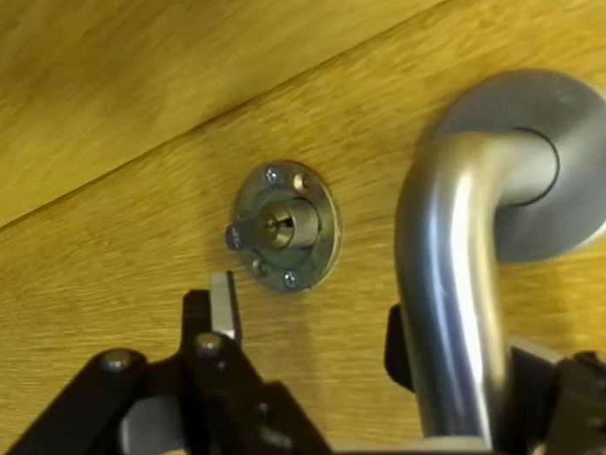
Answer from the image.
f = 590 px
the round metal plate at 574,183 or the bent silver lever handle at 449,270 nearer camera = bent silver lever handle
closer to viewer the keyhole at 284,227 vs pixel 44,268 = keyhole at 284,227
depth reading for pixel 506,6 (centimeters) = 16.6
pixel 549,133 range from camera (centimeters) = 15.9
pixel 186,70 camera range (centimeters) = 17.4
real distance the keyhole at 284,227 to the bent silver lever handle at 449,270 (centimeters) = 8.4
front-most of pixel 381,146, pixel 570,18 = pixel 570,18
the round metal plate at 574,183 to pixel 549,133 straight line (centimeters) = 1.4
